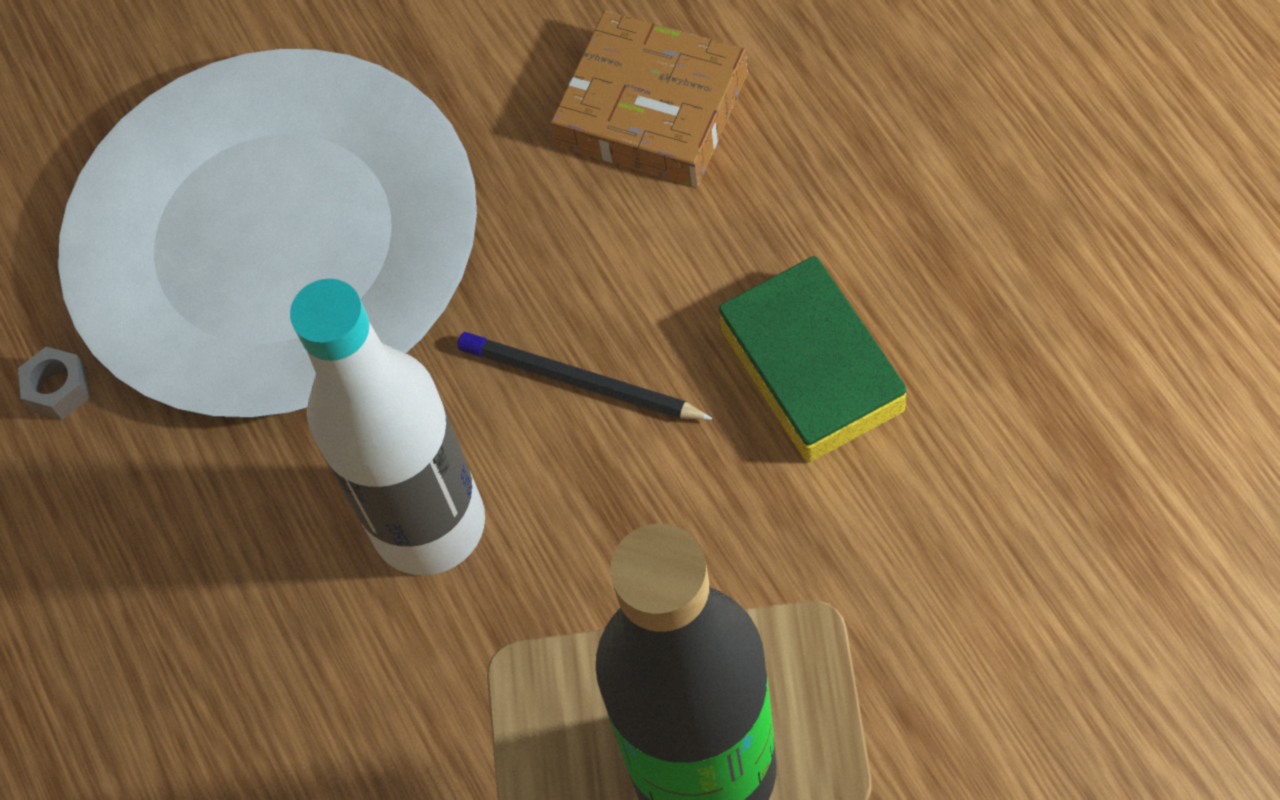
[INFO] camera range to the pencil at 578,377: 107.6 cm
[INFO] lens-to-point at 330,192 distance: 114.6 cm
[INFO] straight-line distance the nut at 46,369 to the sponge at 812,358: 41.3 cm
[INFO] estimated depth of the bottle at 684,676: 68.6 cm
[INFO] the nut at 46,369 observed depth: 110.9 cm
[INFO] camera depth of the point at 779,183: 112.7 cm
[INFO] the bottle at 684,676 / the pencil at 578,377 distance: 40.6 cm
[INFO] viewer distance to the sponge at 812,358: 104.9 cm
